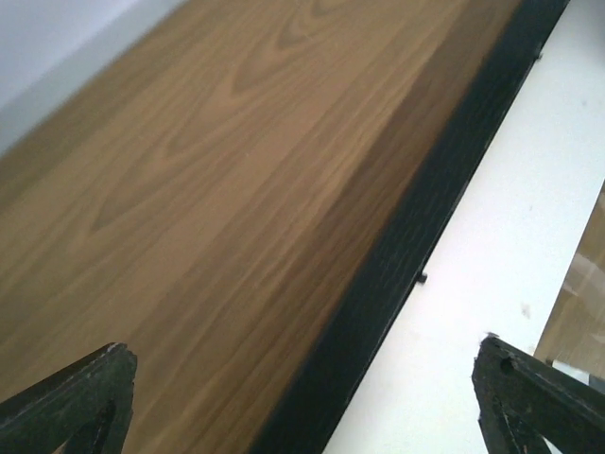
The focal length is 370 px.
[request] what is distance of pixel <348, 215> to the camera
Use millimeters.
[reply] approximately 166 millimeters
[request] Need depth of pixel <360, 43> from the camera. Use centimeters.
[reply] approximately 19.8 centimeters
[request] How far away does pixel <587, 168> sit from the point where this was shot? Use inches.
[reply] approximately 7.1 inches
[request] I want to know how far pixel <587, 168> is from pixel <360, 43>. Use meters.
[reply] approximately 0.131 meters
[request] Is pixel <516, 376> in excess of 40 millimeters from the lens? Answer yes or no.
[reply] yes
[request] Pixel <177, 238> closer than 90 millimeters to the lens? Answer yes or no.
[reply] no
